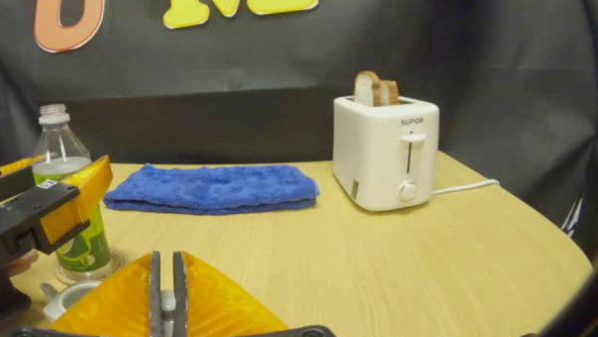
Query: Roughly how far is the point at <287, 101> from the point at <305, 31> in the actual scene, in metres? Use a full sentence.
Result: The vector from the point at <287, 101> to the point at <305, 31> has a length of 0.162 m.
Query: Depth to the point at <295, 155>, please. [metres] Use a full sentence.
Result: Seen from the camera, the point at <295, 155> lies at a depth of 0.667 m.
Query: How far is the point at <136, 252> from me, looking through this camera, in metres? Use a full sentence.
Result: The z-distance from the camera to the point at <136, 252> is 0.348 m.
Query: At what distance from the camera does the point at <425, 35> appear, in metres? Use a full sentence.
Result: The z-distance from the camera to the point at <425, 35> is 0.544 m.
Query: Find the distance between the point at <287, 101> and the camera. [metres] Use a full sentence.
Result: The range from the camera to the point at <287, 101> is 0.617 m.
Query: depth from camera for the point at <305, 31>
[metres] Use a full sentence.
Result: The point at <305, 31> is at a depth of 0.571 m.
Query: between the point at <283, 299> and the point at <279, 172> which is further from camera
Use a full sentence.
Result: Between the point at <283, 299> and the point at <279, 172>, the object deeper in the scene is the point at <279, 172>.
